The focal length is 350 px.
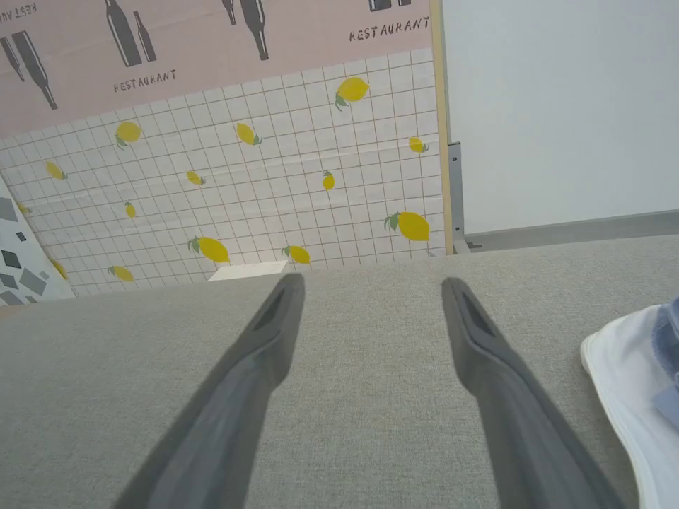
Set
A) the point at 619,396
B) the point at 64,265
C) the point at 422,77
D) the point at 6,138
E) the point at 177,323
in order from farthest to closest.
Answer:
the point at 64,265, the point at 6,138, the point at 422,77, the point at 177,323, the point at 619,396

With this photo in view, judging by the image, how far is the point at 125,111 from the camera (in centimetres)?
84.0

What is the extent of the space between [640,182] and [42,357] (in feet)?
4.142

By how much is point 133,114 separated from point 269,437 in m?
0.879

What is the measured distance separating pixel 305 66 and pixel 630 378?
0.755 m

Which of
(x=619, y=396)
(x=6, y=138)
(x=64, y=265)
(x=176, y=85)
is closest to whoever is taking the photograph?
(x=619, y=396)

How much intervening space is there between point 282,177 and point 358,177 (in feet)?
0.608

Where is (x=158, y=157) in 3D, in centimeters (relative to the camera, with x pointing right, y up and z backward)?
(-44.8, 24.1, -88.3)

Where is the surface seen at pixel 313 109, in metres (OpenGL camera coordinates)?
(-0.055, 0.321, -0.770)

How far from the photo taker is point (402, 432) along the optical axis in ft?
0.699

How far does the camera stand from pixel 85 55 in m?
0.792

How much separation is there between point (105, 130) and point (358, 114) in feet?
2.045

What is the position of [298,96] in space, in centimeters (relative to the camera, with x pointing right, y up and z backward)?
(-8.7, 34.5, -76.4)

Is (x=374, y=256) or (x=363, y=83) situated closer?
(x=363, y=83)

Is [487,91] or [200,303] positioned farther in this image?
[487,91]

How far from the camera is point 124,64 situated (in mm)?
790

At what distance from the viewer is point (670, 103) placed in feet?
2.554

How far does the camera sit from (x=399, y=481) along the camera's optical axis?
188 millimetres

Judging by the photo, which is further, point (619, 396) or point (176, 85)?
point (176, 85)

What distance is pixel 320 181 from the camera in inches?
33.16

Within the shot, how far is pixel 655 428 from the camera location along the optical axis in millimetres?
179

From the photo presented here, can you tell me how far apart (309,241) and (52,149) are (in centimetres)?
70.5

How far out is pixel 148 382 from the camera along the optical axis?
0.986 ft
